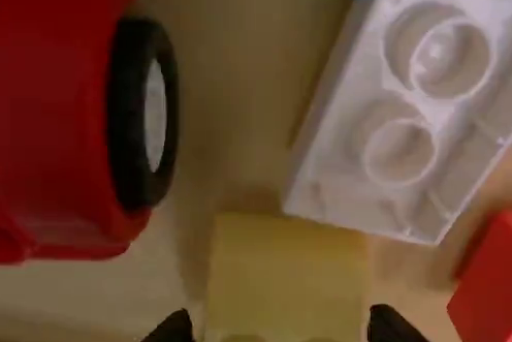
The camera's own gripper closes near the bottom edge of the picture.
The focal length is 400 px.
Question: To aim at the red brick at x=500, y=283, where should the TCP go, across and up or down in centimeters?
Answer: 4.6 cm to the right, 1.6 cm up

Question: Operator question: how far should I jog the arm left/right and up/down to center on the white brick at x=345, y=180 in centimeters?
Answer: 1.1 cm to the right, 4.1 cm up

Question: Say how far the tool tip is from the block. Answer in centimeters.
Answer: 2.3 cm

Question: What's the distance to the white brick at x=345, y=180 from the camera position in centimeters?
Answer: 7.4 cm

